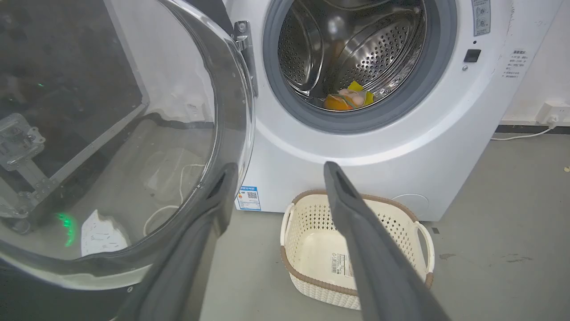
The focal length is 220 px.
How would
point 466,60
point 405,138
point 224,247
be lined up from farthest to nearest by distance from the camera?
point 224,247
point 405,138
point 466,60

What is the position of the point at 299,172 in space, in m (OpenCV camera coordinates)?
(0.038, 0.047, 0.575)

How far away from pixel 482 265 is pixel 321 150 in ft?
1.737

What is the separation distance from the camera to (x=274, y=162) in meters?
0.564

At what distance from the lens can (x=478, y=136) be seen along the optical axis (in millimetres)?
445

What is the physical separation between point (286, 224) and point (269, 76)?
12.64 inches

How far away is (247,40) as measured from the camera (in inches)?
15.93

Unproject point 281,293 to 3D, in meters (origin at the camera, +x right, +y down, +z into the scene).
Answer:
(-0.007, 0.343, 0.533)

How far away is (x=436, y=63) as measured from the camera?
391 millimetres

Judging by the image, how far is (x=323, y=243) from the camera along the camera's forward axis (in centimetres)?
62.7

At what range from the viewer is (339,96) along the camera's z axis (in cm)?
69.3

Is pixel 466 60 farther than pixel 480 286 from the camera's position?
No

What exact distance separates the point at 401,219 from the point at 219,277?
0.494m

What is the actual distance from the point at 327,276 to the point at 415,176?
1.099 ft

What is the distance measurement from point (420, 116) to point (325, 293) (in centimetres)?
41.4

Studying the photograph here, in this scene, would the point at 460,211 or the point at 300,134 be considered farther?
the point at 460,211

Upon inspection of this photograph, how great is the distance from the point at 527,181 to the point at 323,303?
874 mm

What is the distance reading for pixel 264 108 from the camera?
19.34 inches

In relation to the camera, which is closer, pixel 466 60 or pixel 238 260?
pixel 466 60

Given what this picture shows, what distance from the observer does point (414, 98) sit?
17.09 inches

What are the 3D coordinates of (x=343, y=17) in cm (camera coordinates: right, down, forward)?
(18.9, -44.0, 68.6)

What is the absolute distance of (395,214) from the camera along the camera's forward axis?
1.790 feet

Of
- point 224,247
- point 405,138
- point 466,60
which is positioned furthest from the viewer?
point 224,247
